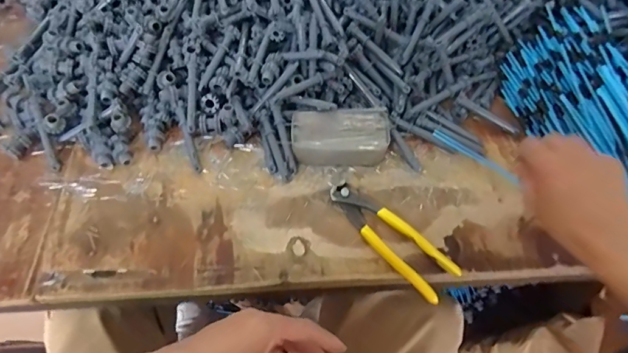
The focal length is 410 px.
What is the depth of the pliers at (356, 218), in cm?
45.9
